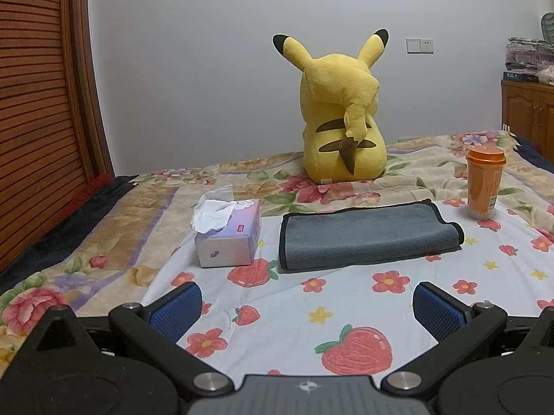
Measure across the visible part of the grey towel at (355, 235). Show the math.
Real size ≈ 30.2 cm
Endpoints: (279, 244), (459, 225)
Size in pixels = √((459 - 279)² + (244 - 225)²) = 181 px
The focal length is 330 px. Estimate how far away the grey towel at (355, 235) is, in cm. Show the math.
Distance from the camera = focal length · real size / size in pixels = 330 · 30.2 / 181 = 55.1 cm
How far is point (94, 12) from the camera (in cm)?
141.7
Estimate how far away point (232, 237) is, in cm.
49.7
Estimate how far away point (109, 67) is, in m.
1.576
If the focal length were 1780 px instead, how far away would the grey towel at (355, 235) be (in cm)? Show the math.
Distance from the camera = focal length · real size / size in pixels = 1780 · 30.2 / 181 = 297.0 cm
